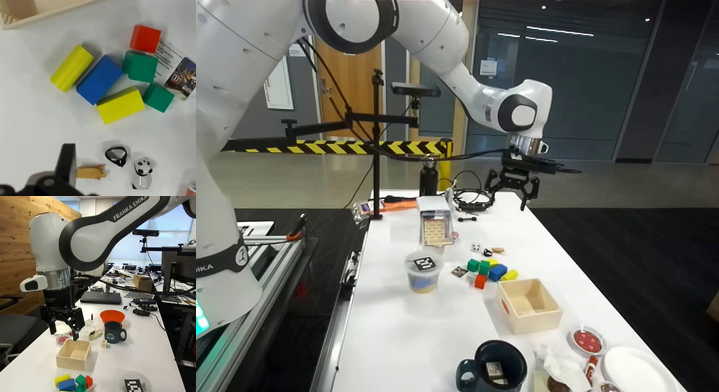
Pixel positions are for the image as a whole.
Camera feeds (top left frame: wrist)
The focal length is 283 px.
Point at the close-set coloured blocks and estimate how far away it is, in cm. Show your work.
Pixel: (107, 73)
Endpoints: (83, 98), (114, 62)
Apparent size = sqrt((114 - 83)^2 + (98 - 62)^2) = 48 px
True size ≈ 6.0 cm
Distance from the camera = focal length * true size / apparent size = 283 * 6.0 / 48 = 35.4 cm
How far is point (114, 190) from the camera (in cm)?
44.9
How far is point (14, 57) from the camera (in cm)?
37.5
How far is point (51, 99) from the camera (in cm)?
39.6
